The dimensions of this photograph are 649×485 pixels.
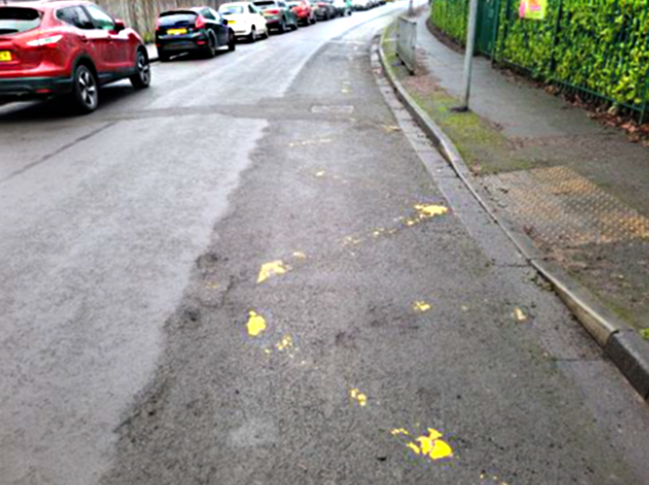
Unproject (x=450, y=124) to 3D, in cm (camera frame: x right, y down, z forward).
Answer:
(180, -170, 831)

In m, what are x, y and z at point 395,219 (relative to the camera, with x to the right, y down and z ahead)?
(0.62, -0.21, 5.10)

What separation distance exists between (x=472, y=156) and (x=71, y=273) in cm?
457

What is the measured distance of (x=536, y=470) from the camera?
2.39 metres

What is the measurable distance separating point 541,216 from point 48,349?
388 centimetres

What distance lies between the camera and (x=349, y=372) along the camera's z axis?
3019 millimetres

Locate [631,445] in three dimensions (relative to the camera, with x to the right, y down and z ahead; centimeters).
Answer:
(132, 87, 253)

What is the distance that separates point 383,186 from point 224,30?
51.5ft

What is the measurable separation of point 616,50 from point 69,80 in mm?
8245

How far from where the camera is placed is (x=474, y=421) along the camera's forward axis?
266 centimetres

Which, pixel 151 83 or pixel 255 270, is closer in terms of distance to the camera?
pixel 255 270

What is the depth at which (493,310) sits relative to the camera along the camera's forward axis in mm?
3606

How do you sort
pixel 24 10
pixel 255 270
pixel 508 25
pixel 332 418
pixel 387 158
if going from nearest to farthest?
pixel 332 418 < pixel 255 270 < pixel 387 158 < pixel 24 10 < pixel 508 25

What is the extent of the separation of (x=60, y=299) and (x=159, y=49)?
619 inches

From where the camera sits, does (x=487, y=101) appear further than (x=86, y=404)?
Yes

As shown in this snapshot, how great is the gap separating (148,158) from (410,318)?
4696mm

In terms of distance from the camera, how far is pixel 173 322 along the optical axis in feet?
11.4

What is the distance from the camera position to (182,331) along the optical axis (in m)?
3.38

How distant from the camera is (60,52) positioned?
8969 mm

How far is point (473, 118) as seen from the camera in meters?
8.65

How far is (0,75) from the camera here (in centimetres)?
873

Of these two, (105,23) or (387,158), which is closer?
(387,158)

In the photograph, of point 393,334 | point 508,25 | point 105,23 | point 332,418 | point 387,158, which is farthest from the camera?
point 508,25
